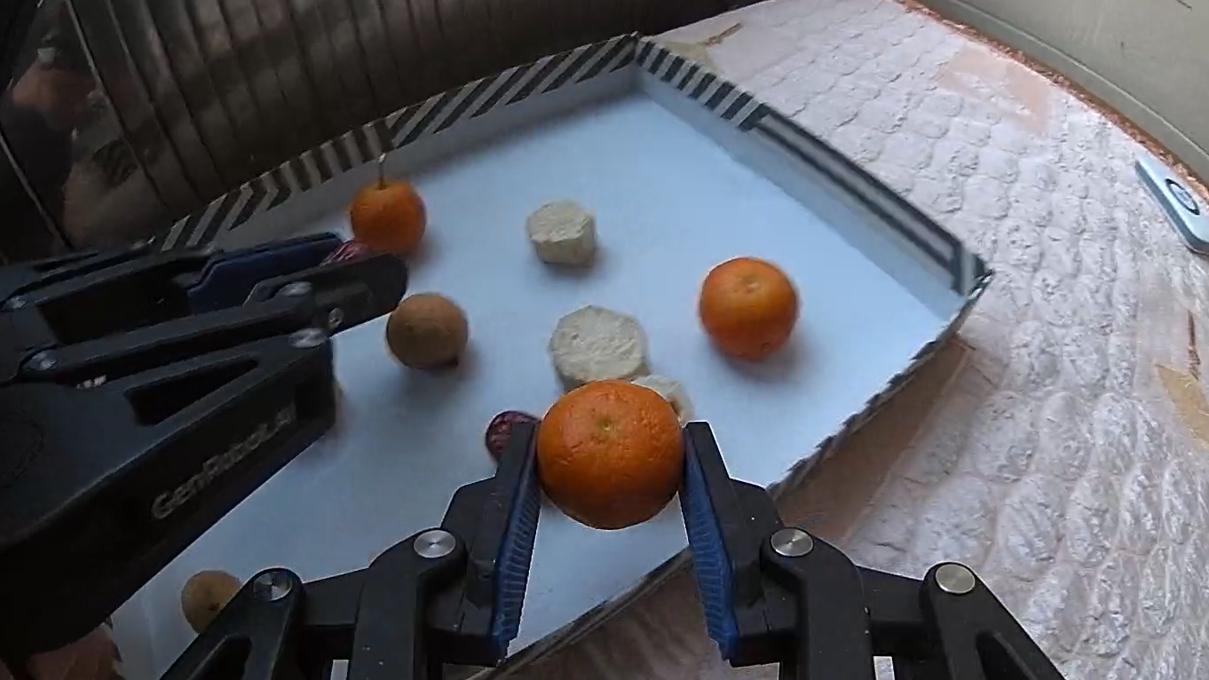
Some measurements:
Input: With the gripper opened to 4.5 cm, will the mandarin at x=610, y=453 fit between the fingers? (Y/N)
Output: Y.
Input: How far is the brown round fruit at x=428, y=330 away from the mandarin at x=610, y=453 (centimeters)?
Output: They're about 9.1 cm apart.
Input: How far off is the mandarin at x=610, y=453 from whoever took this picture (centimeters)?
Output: Its depth is about 10.3 cm.
